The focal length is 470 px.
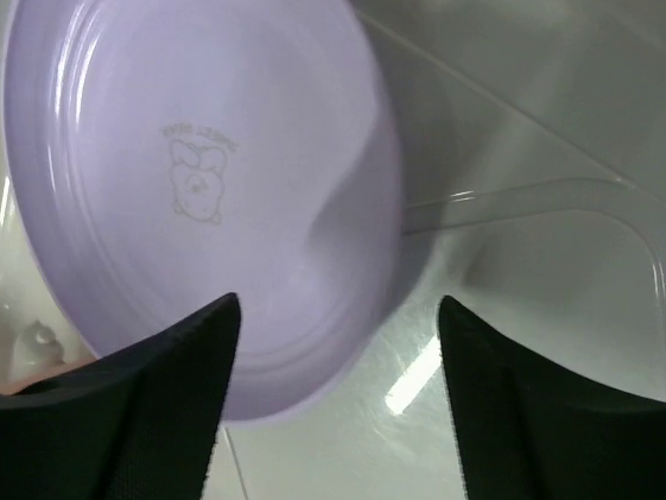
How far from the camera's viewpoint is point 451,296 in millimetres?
159

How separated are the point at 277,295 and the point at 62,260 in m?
0.14

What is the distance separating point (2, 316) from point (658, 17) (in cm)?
37.3

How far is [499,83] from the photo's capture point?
135mm

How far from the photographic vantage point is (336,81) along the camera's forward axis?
16.1 cm

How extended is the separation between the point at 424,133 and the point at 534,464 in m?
0.11

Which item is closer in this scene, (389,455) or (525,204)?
(525,204)

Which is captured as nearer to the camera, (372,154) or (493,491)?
(493,491)

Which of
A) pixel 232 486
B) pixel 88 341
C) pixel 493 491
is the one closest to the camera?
pixel 493 491

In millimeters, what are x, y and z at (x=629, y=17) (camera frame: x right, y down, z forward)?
(75, -59, 113)

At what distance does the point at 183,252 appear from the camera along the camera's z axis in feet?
0.72

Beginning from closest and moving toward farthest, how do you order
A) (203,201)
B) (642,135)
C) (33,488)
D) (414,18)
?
1. (33,488)
2. (642,135)
3. (414,18)
4. (203,201)

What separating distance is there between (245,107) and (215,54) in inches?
0.96

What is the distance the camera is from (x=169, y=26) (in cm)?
19.1

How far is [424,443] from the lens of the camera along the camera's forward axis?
17.8cm

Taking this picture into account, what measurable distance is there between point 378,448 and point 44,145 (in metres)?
0.22

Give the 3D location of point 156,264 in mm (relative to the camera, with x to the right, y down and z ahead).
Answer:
(-86, 7, 231)

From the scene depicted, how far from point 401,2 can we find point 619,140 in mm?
77

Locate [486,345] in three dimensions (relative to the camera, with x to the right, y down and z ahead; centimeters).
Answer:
(3.3, 2.1, 10.0)

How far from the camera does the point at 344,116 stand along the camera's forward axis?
16.2 cm

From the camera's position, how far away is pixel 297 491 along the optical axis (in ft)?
0.72

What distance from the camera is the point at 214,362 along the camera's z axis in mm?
126

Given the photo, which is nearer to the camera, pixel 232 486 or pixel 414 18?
pixel 414 18
